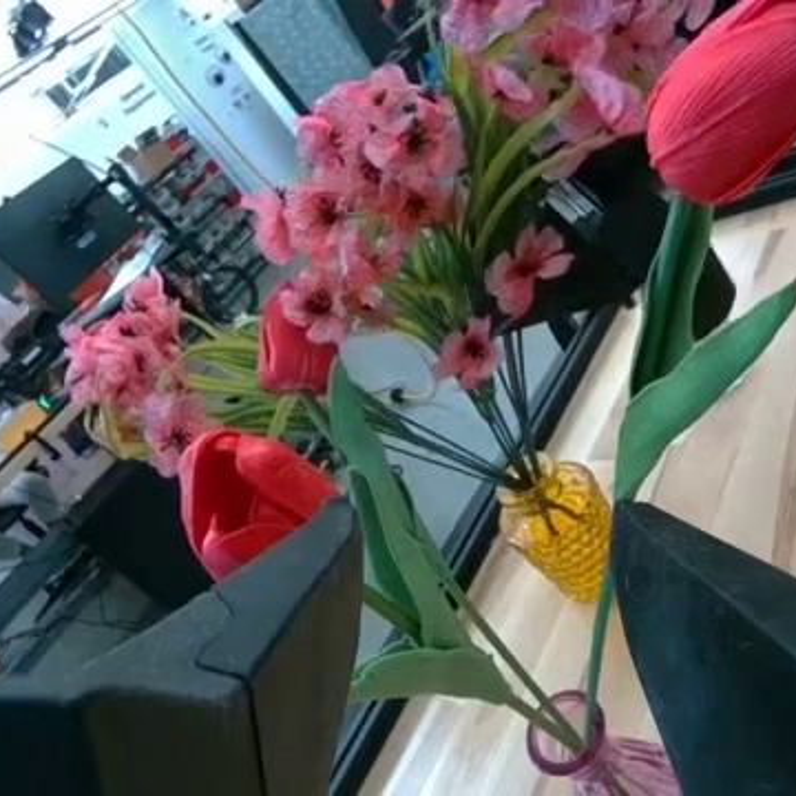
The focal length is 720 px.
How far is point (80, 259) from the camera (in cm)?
291.3
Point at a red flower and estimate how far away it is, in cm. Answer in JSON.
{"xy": [297, 361], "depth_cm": 27.1}
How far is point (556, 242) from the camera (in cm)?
29.2
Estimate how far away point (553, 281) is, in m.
0.31
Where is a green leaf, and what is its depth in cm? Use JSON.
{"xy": [675, 399], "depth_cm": 18.7}
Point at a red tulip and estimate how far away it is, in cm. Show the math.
Location: (744, 91)
Edge pixels: (693, 42), (793, 142)
Size in the image = √((793 − 693)² + (142 − 42)²) = 141 px
True size ≈ 3.0 cm
Distance from the camera = focal length × true size / size in the image = 720 × 3.0 / 141 = 15.3 cm
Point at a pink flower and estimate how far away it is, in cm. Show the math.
Location: (469, 354)
Edge pixels: (443, 343), (495, 360)
Size in the image = √((495 − 443)² + (360 − 343)²) = 55 px
True size ≈ 2.4 cm
Distance from the camera = focal length × true size / size in the image = 720 × 2.4 / 55 = 31.4 cm
